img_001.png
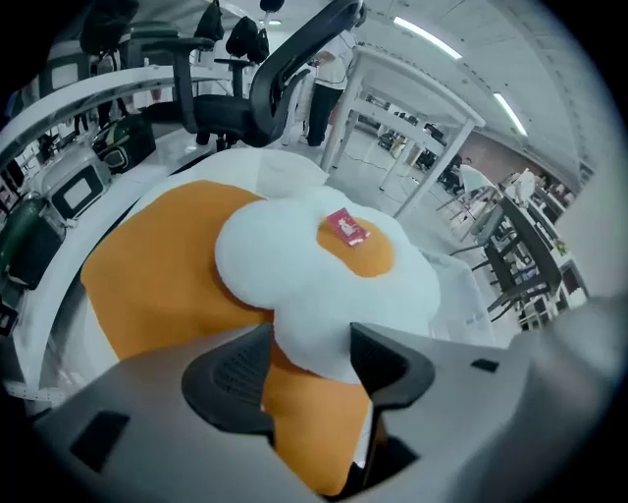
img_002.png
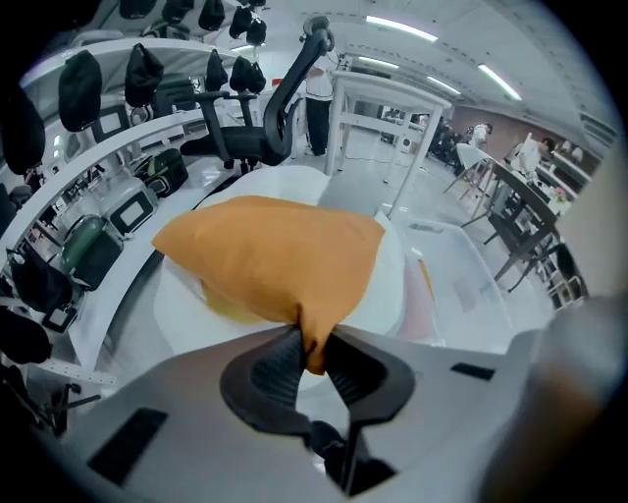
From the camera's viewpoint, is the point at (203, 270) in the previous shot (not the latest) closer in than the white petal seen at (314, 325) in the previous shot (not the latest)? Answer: no
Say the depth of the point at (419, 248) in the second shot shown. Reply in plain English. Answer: From the lens, the point at (419, 248) in the second shot shown is about 24.9 in away.
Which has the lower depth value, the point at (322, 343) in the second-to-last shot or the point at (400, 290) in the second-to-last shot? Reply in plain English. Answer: Comparing the point at (322, 343) in the second-to-last shot with the point at (400, 290) in the second-to-last shot, the nearer to the camera is the point at (322, 343) in the second-to-last shot.
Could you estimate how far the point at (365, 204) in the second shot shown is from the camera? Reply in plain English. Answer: The range from the camera to the point at (365, 204) in the second shot shown is 42.8 in.
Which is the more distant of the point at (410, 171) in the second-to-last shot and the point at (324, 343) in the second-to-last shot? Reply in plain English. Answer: In terms of distance to the camera, between the point at (410, 171) in the second-to-last shot and the point at (324, 343) in the second-to-last shot the larger belongs to the point at (410, 171) in the second-to-last shot.
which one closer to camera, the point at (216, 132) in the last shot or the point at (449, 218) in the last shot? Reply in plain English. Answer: From the camera's viewpoint, the closer of the point at (216, 132) in the last shot and the point at (449, 218) in the last shot is the point at (216, 132) in the last shot.
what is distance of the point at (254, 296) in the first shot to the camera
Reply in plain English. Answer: Relative to the camera, the point at (254, 296) in the first shot sits at a depth of 5.0 in.
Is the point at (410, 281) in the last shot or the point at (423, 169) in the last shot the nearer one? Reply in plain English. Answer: Of the point at (410, 281) in the last shot and the point at (423, 169) in the last shot, the camera is closer to the point at (410, 281) in the last shot.
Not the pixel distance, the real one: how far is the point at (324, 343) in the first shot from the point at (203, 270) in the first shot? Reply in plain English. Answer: As the crow flies, the point at (324, 343) in the first shot to the point at (203, 270) in the first shot is 5.9 in.
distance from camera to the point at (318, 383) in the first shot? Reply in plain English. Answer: The point at (318, 383) in the first shot sits 4.7 in from the camera.
